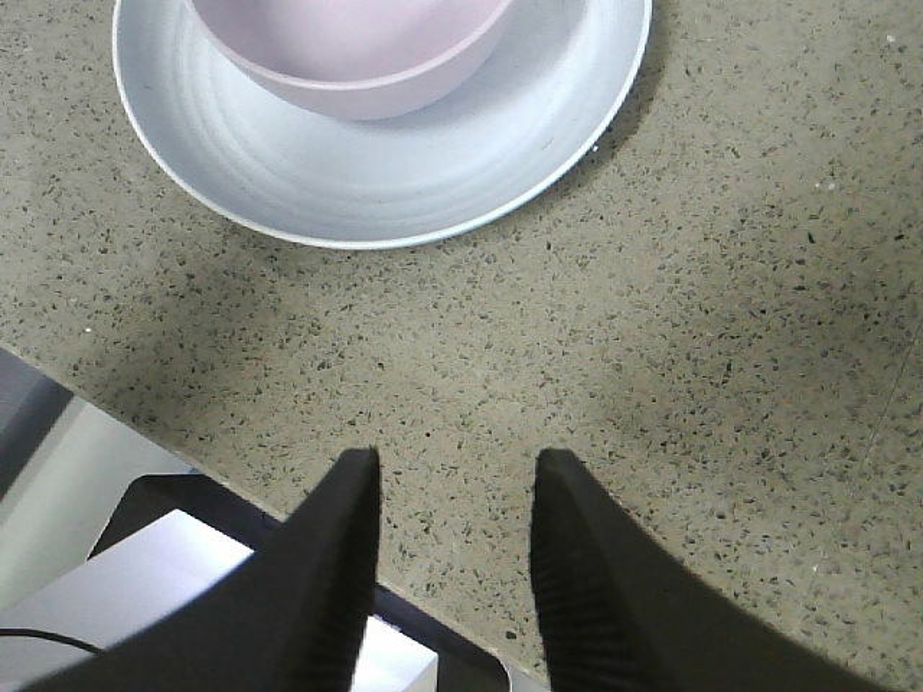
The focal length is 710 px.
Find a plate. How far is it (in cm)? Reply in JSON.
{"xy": [430, 173], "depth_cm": 29.1}
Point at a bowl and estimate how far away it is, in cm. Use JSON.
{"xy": [341, 58], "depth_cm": 31.0}
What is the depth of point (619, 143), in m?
0.30
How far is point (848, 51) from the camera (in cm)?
30.3
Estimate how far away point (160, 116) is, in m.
0.29
